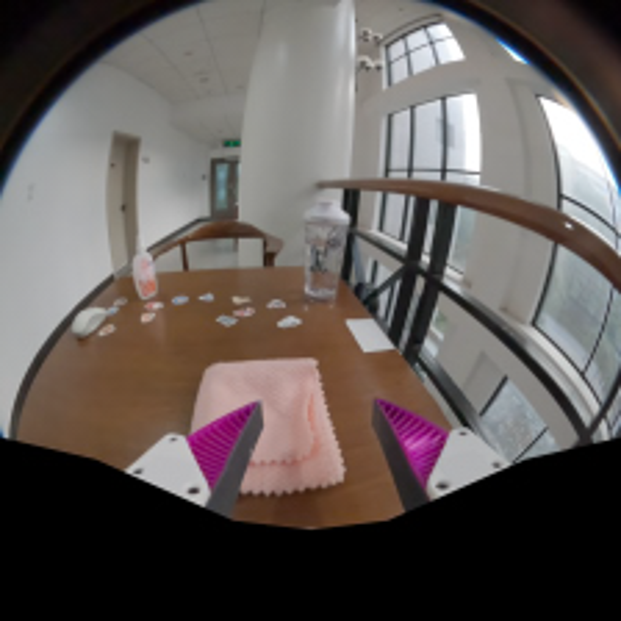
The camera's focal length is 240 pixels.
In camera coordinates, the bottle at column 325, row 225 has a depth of 43.0 cm.
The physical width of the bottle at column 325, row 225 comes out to 6.9 cm.
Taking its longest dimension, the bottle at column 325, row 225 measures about 19.8 cm.
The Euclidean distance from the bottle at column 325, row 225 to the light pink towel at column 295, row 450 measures 36.9 cm.
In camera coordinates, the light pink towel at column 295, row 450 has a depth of 20.1 cm.
